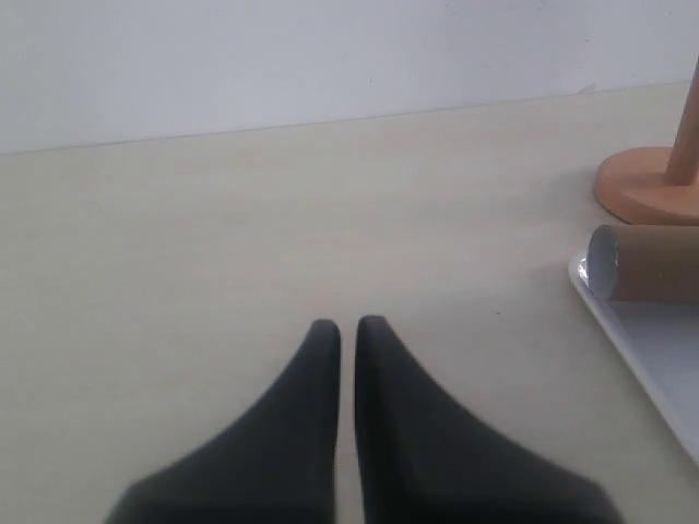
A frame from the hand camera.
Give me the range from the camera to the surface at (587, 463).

266 mm or so.

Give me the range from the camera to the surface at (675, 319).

332 mm or so.

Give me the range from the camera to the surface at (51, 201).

522 mm or so.

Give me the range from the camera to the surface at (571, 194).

468 mm or so.

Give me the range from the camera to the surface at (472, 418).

77 mm or so.

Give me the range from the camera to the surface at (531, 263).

394 mm or so.

